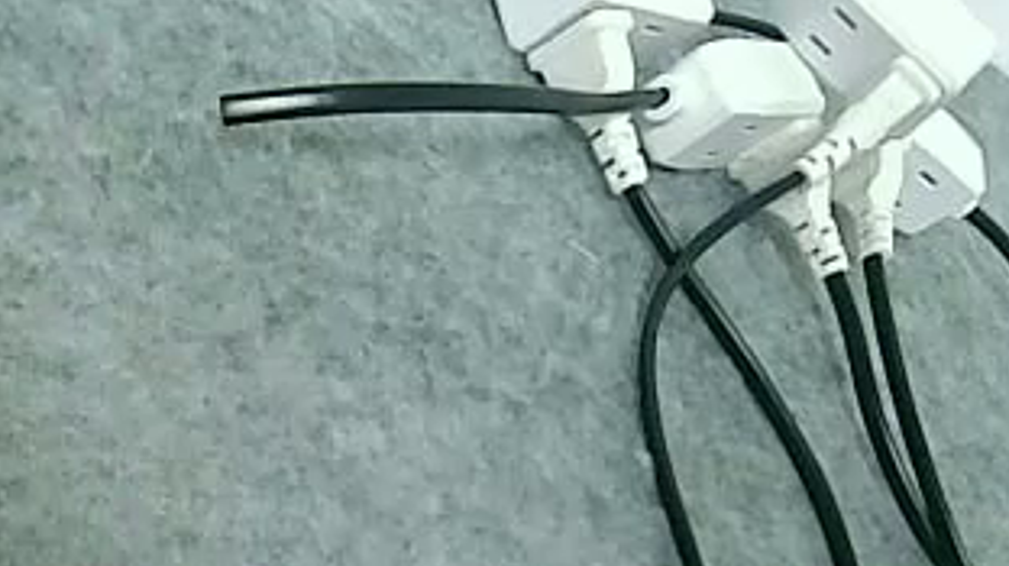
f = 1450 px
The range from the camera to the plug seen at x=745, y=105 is 34cm.
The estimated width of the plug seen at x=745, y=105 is 3cm.
